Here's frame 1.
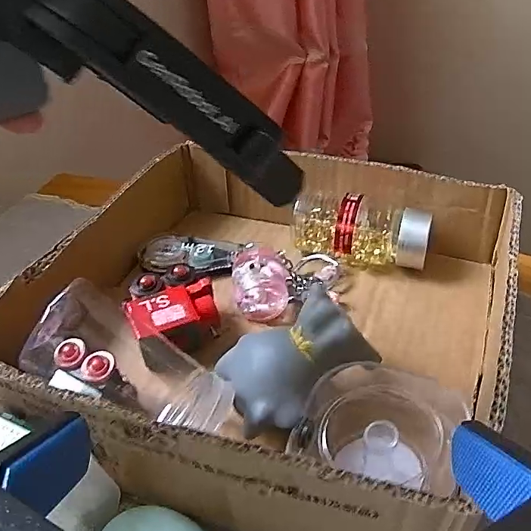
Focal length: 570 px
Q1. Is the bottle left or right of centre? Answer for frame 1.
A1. Right

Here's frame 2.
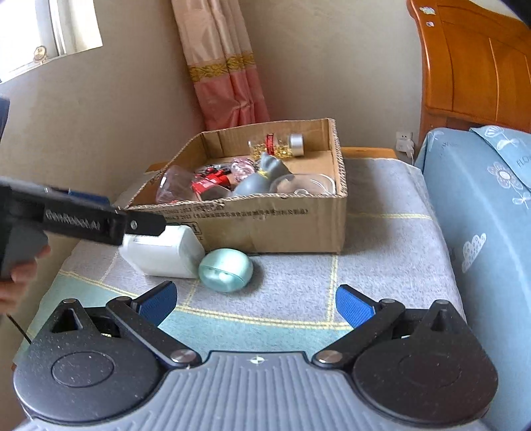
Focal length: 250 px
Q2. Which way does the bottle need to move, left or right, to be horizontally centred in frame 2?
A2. Right

